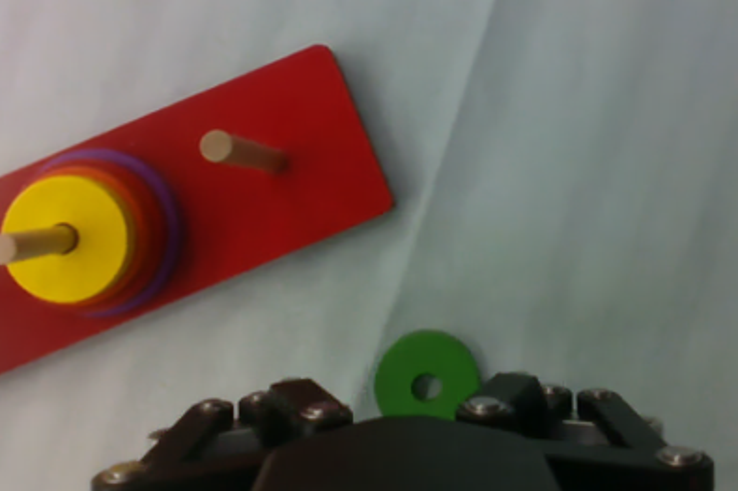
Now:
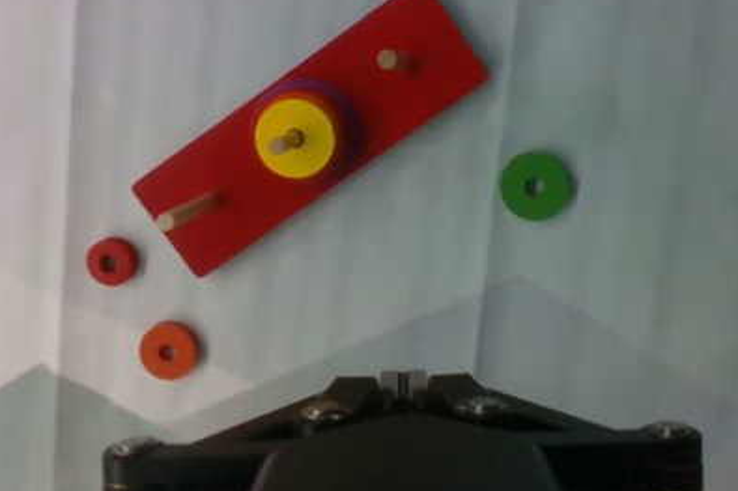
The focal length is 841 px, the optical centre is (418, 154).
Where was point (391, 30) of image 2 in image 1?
[265, 107]
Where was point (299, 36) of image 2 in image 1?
[134, 88]
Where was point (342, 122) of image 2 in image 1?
[152, 227]
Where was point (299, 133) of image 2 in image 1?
[73, 231]
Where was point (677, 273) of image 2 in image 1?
out of view
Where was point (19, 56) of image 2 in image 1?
out of view
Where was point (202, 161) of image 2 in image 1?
out of view
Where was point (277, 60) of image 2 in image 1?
[92, 115]
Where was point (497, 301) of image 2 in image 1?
out of view
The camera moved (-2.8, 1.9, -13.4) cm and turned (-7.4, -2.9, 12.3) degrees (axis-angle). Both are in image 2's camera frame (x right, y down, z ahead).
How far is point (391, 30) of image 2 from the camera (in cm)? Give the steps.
Match in image 1: (265, 107)
Lens distortion: small
Corrected for the turn = (265, 107) rotated by (7.4, 2.9, -12.3) degrees = (288, 28)
Shift in x = 288 − 391 = -103 px
Pixels from centre = 288 − 418 = -130 px
Depth = (focal length × move right − pixels from centre × move ahead) / shift = (841 × (-2.8) − (-130) × (-13.4)) / (-103) = (-2354.8 − 1742) / (-103) = -4096.8 / (-103) = 39.8 cm
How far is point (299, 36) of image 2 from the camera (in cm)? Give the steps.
Match in image 1: (134, 88)
Lens distortion: small
Corrected for the turn = (134, 88) rotated by (7.4, 2.9, -12.3) degrees = (158, 38)
Shift in x = 158 − 299 = -141 px
Pixels from centre = 158 − 418 = -260 px
Depth = (focal length × move right − pixels from centre × move ahead) / shift = (841 × (-2.8) − (-260) × (-13.4)) / (-141) = (-2354.8 − 3484) / (-141) = -5838.8 / (-141) = 41.4 cm
